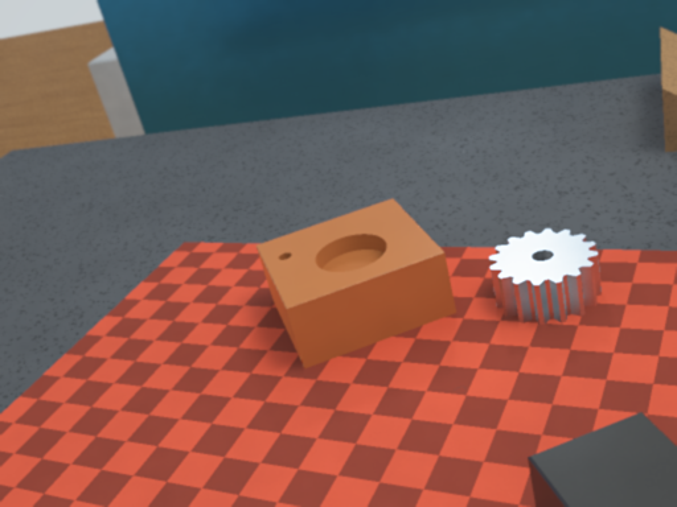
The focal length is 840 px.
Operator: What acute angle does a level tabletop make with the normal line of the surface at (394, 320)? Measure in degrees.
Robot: ~0 deg
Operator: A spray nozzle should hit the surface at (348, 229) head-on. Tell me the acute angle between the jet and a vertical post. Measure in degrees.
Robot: ~1 deg
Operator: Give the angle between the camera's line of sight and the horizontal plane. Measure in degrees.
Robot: ~28 deg
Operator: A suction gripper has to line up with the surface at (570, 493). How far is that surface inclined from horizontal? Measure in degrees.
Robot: ~1 deg
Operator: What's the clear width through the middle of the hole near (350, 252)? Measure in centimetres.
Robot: ~3 cm
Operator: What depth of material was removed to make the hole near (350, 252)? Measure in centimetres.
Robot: ~1 cm
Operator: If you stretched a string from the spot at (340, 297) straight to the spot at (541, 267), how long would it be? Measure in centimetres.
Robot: ~9 cm
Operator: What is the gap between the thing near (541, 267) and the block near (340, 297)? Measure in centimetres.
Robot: ~2 cm
